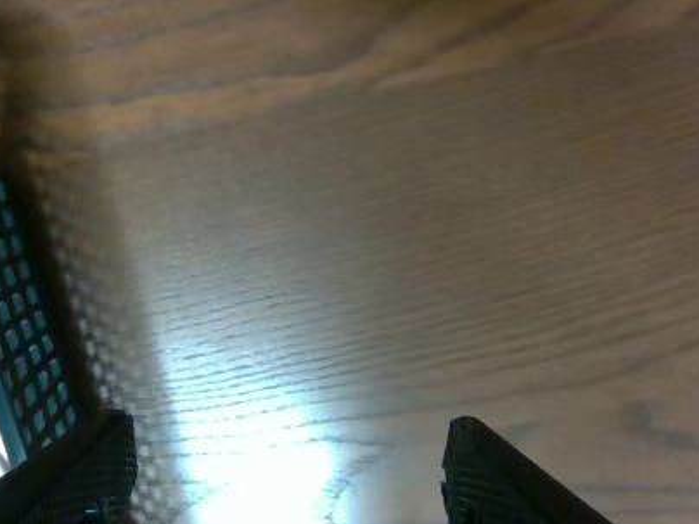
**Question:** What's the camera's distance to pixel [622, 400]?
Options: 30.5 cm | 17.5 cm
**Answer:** 30.5 cm

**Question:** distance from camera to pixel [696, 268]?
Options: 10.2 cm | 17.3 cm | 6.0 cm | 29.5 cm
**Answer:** 29.5 cm

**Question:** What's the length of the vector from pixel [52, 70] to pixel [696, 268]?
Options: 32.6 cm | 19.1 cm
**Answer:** 32.6 cm

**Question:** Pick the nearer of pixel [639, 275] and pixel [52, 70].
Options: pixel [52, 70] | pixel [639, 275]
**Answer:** pixel [52, 70]

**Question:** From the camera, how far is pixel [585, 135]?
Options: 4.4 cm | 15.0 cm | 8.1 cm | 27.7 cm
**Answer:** 27.7 cm

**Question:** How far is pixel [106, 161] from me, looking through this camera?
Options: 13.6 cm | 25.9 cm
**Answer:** 25.9 cm

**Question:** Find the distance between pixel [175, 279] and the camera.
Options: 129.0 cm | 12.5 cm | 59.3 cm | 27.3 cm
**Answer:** 27.3 cm

